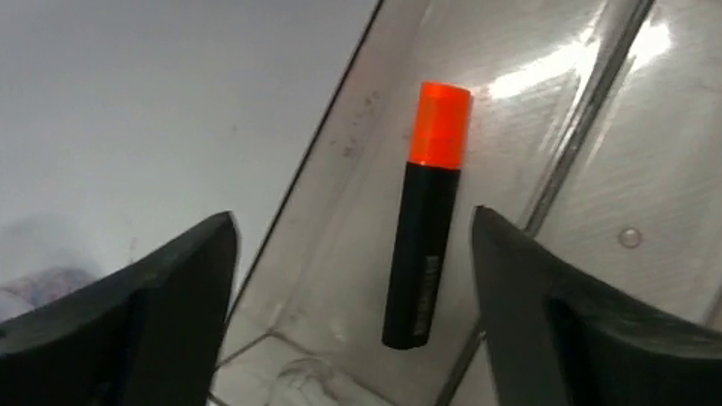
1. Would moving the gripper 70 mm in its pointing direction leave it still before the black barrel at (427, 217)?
No.
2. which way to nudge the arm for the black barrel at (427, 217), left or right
Right.
